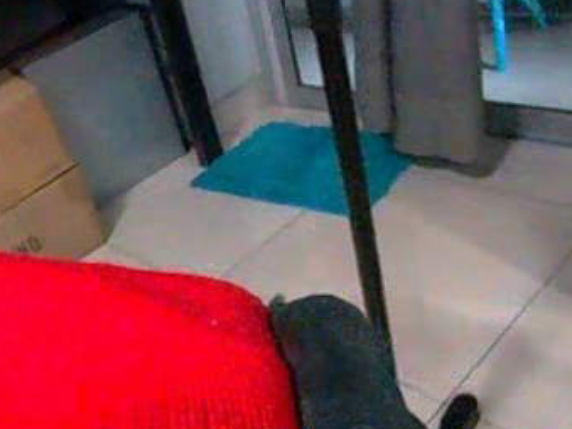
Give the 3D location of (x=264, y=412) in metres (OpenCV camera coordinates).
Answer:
(-0.002, 0.019, 0.065)

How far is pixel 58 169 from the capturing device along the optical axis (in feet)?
4.50

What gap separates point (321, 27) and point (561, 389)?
65.1cm

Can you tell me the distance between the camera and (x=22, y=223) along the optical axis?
1348 mm

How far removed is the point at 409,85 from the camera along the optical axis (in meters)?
1.29

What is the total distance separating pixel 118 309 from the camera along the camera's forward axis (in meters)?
0.07

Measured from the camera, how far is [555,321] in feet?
3.41

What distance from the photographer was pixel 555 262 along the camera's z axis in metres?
1.14

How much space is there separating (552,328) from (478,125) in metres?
0.42

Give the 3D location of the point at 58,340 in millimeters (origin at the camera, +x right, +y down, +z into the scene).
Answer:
(-23, 13, 67)

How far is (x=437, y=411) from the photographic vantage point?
965mm

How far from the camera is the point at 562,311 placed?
3.448 feet

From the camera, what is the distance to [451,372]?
1.01 meters

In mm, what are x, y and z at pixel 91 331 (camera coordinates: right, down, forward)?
(-20, 12, 69)
